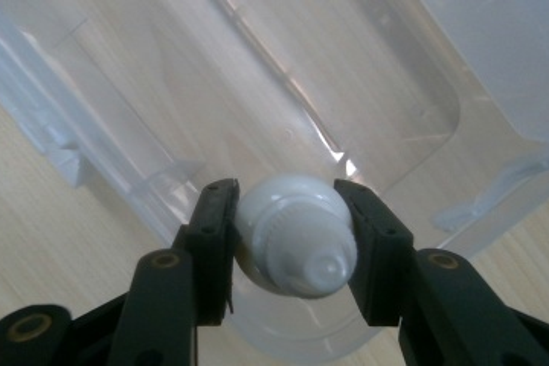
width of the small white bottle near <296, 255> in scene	26 mm.
